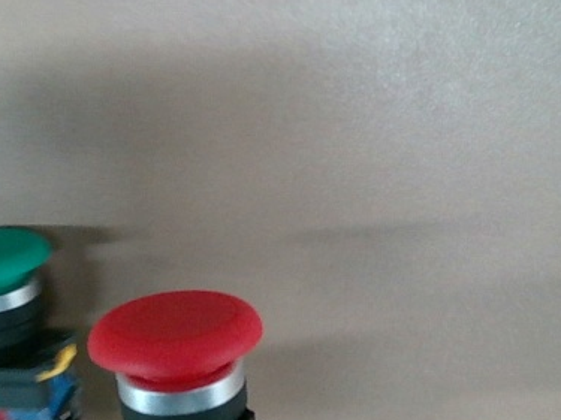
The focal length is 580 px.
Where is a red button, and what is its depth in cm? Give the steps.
Pixel: (169, 340)
Opposite edges: (89, 340), (258, 340)
Size in the image = 258 - 89 = 169 px
Physical size ≈ 3.8 cm
Distance from the camera = focal length * physical size / size in the image = 580 * 3.8 / 169 = 13.0 cm
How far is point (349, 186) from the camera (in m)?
0.192
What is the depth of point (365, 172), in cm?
19.0
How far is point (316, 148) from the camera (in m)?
0.188
